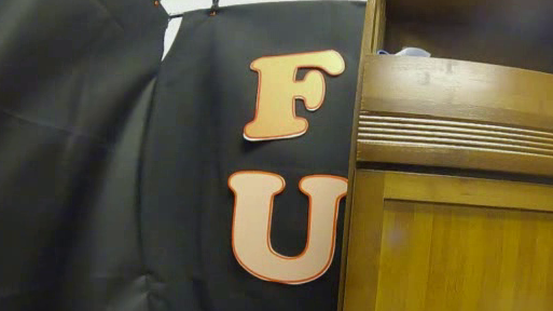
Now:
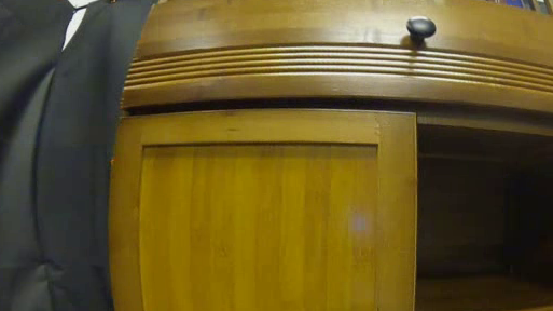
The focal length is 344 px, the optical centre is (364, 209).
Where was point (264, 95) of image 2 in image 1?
[486, 167]
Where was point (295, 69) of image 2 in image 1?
[511, 148]
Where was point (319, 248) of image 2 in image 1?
[522, 291]
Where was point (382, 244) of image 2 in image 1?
out of view
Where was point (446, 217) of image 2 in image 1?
out of view
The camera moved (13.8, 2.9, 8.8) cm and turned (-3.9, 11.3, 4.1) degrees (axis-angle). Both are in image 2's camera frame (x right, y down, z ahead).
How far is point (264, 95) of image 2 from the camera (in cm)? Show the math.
Same point in image 1: (486, 167)
Lens distortion: too large to triangulate
Depth ~ 26.8 cm
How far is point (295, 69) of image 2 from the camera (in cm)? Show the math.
Same point in image 1: (511, 148)
Lens distortion: too large to triangulate
Depth ~ 27.0 cm
